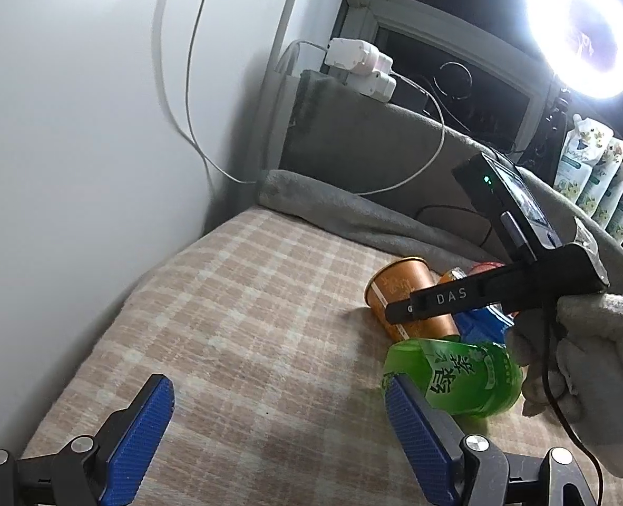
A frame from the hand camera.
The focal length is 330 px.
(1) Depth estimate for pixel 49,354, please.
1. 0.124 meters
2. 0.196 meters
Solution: 2.
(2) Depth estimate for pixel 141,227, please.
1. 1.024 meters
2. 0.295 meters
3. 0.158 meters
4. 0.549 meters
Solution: 2.
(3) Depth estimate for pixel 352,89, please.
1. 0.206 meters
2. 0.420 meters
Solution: 2.
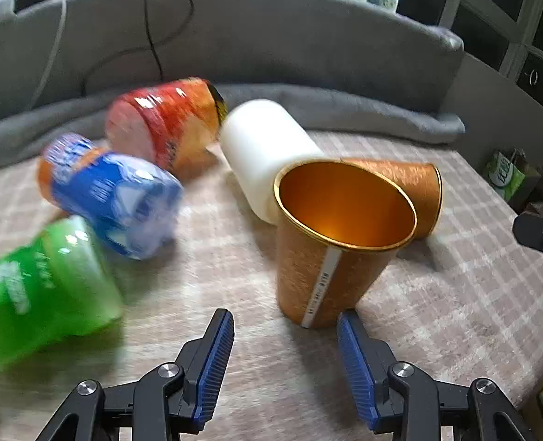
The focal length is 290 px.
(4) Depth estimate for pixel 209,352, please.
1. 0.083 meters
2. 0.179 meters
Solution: 1.
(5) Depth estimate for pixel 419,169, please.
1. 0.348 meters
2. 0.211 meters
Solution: 2.
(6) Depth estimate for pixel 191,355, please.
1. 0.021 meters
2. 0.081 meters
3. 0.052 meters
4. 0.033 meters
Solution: 2.
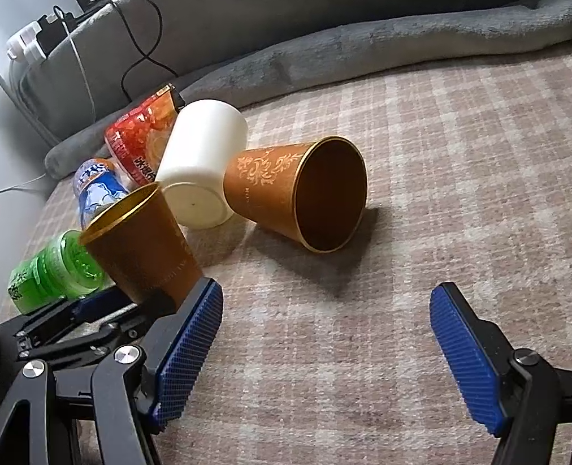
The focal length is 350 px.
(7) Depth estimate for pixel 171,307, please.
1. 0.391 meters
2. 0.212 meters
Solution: 2.
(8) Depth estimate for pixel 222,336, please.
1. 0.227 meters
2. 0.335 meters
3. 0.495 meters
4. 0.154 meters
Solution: 1.
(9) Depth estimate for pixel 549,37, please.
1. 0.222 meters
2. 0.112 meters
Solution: 1.
